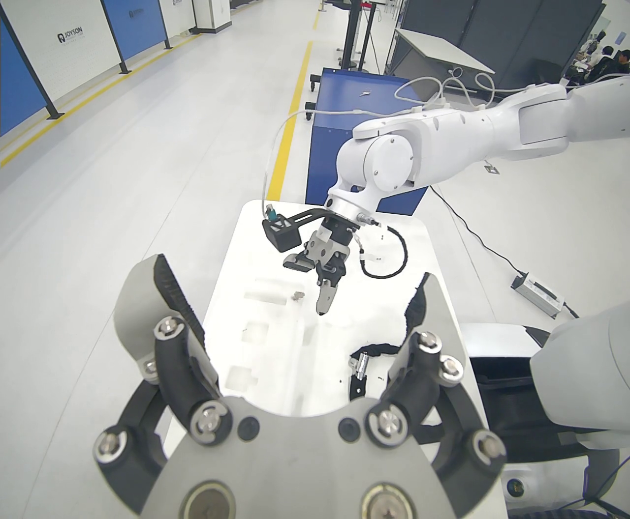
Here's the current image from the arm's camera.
### Is the distance from the camera to the blue cart at (341, 98) smaller than the distance from the camera to pixel (462, 152)?
No

### Pixel (169, 373) and pixel (533, 294): which of them is farther from the lens? Tell me briefly.
Between pixel (169, 373) and pixel (533, 294), the one lying at greater depth is pixel (533, 294).

### Say the depth of pixel (520, 444). Tell me briefly.
Looking through the camera, pixel (520, 444) is about 63.6cm away.

### Check which of pixel (117, 24) and pixel (381, 204) is farther from the camera. Tell me briefly.
Between pixel (117, 24) and pixel (381, 204), the one lying at greater depth is pixel (117, 24).

